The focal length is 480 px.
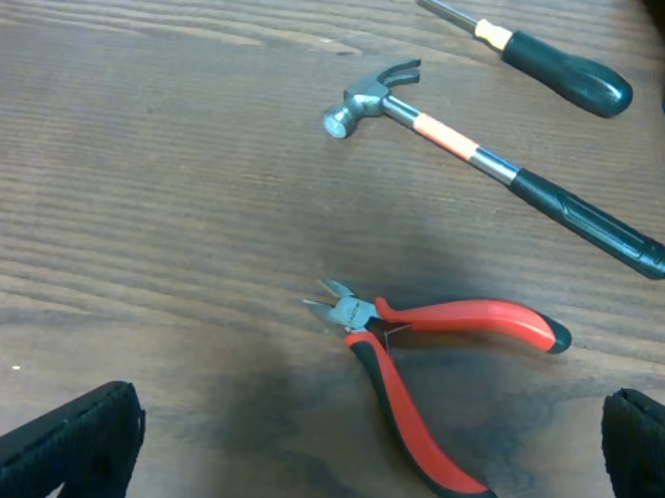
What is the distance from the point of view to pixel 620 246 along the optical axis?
0.670 ft

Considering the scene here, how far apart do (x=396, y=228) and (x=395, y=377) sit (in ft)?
0.25

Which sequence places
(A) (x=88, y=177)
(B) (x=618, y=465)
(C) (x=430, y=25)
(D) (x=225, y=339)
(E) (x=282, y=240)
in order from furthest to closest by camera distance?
(C) (x=430, y=25) > (A) (x=88, y=177) > (E) (x=282, y=240) > (D) (x=225, y=339) > (B) (x=618, y=465)

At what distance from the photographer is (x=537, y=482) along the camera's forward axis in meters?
0.17

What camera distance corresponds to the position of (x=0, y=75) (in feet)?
0.95

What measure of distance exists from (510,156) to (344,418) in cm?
15.6

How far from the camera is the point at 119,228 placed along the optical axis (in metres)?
0.23

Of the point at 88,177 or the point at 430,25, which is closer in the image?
the point at 88,177

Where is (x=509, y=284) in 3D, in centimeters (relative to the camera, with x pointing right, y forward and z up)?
(8.0, 20.8, -1.6)

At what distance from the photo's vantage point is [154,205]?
23.9 cm

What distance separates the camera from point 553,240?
0.22 meters

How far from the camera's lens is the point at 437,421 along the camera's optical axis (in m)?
0.18

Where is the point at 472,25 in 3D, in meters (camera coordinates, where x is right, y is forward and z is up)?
(0.087, 0.285, 0.139)

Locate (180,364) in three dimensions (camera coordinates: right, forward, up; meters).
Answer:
(-0.061, 0.200, -0.047)

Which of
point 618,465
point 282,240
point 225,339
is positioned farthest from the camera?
point 282,240

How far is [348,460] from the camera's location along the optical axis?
17.7 cm

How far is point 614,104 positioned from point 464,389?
0.18 m

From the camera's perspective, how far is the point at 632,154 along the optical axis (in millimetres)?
240

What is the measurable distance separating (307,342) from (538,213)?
0.13 m

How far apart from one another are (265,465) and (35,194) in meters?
0.17

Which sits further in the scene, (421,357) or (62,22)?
(62,22)

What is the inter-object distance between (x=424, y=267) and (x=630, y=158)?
0.13m

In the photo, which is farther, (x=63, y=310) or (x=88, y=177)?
(x=88, y=177)
